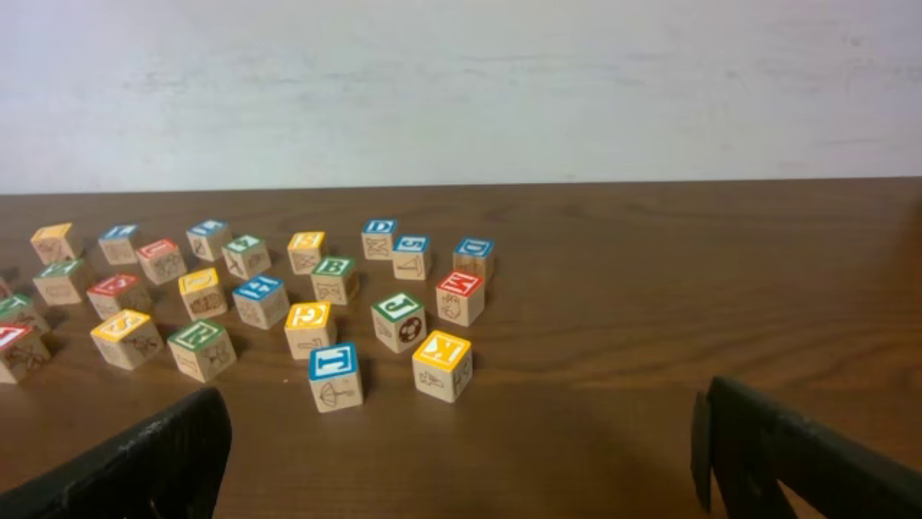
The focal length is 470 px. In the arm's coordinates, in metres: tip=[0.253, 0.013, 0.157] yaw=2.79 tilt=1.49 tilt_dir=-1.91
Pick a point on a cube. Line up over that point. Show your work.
Cube: at (442, 361)
Where the gripper would land: below the picture
Offset right in the picture ≈ -0.017 m
Offset up in the picture ≈ 0.164 m
Picture right, in the arm's axes = (cos(yaw), sin(yaw)) = (cos(2.79), sin(2.79)) = (-0.939, 0.344)
Picture up, in the arm's axes = (-sin(yaw), cos(yaw)) = (-0.344, -0.939)
Move = offset right × picture right + offset up × picture up = -0.017 × (-0.939, 0.344) + 0.164 × (-0.344, -0.939) = (-0.040, -0.160) m
Target = tip + move = (0.253, 0.013) + (-0.040, -0.160) = (0.213, -0.147) m
Length of the move = √((-0.040)² + (-0.160)²) = 0.165 m
Lined up before moving (within 0.02 m)? 0.165 ≥ 0.02, so no
